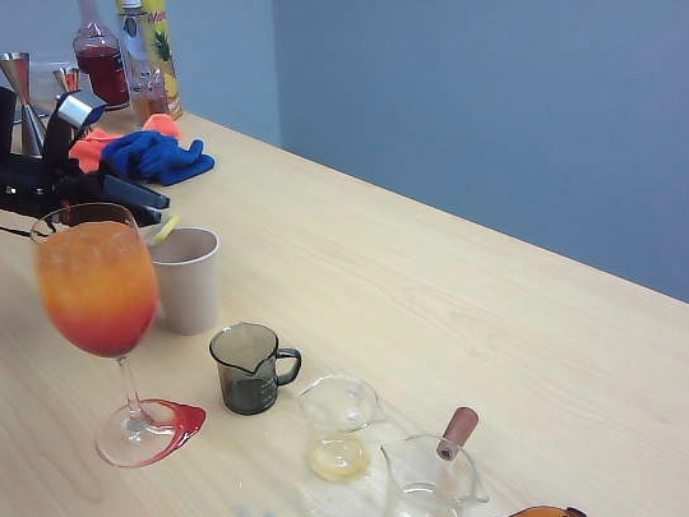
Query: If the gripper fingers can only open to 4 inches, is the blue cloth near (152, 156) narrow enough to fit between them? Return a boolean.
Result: True
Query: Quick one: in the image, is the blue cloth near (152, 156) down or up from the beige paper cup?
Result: Up
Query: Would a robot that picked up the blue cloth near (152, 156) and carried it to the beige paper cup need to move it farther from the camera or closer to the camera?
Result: Closer
